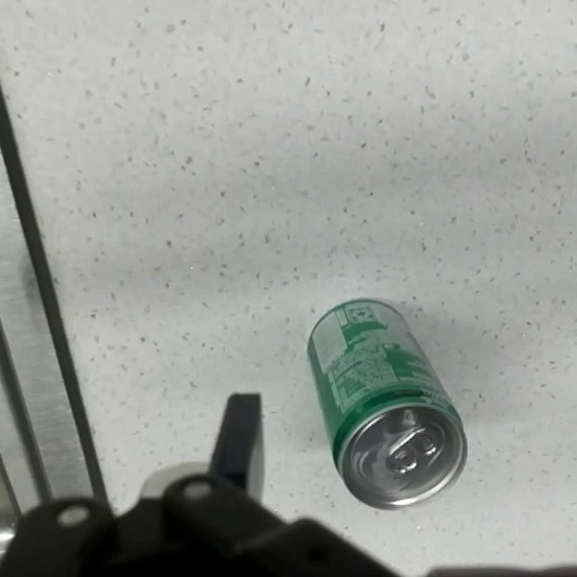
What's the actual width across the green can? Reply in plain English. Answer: 2.0 in, roughly.
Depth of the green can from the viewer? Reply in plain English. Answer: I'd estimate 11.2 in.
